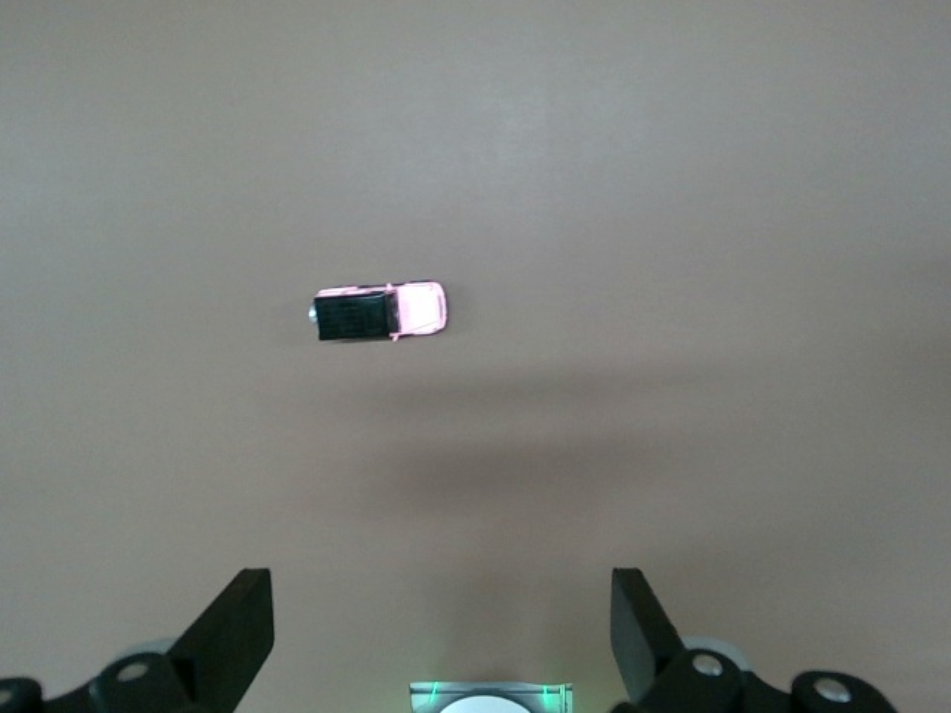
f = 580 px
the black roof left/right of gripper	left
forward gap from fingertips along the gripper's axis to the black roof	39.5 cm
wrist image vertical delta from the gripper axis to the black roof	7.3 cm up
